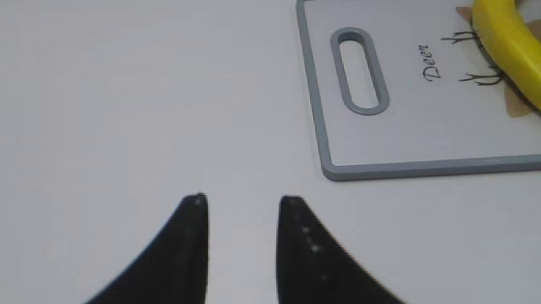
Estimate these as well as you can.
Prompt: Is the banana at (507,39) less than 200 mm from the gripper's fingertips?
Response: no

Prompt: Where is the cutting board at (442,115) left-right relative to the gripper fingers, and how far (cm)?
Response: 17.3 right

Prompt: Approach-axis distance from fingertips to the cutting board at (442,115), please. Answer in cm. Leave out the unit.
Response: 27.1

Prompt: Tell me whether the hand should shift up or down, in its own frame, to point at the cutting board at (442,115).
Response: down

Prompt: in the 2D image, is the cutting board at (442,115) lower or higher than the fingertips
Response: higher

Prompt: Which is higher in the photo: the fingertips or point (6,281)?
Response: the fingertips

